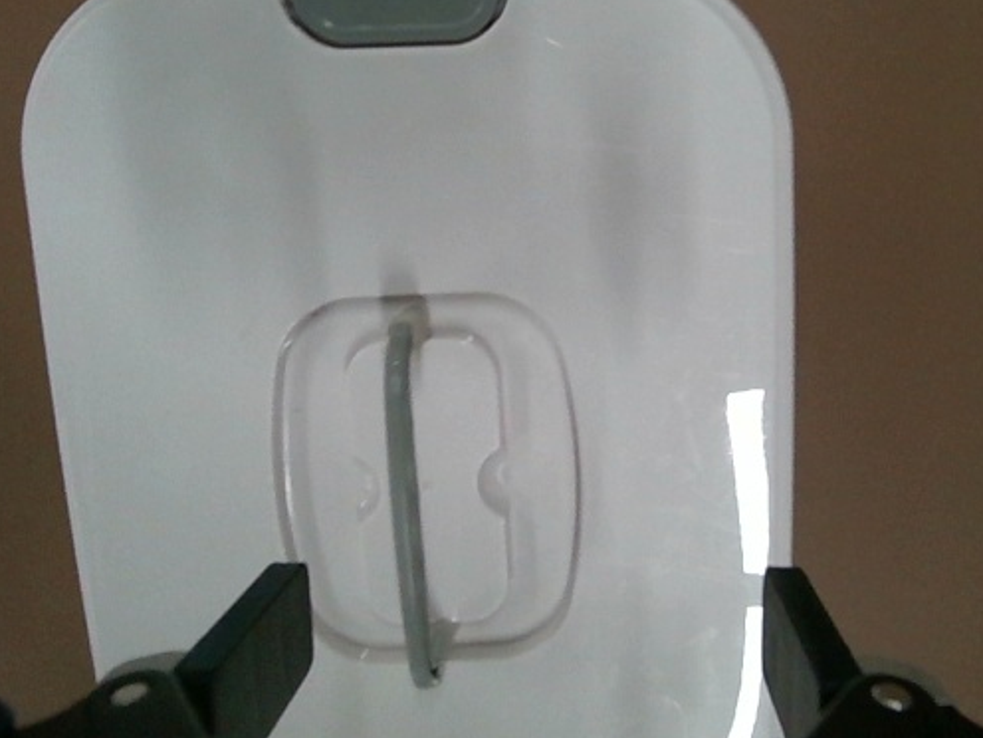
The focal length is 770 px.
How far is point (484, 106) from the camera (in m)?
0.226
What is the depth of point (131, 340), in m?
0.238
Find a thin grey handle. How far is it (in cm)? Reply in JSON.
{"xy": [405, 491], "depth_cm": 24.6}
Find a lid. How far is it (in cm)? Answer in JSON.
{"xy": [599, 131], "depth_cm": 23.0}
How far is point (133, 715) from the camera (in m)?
0.101
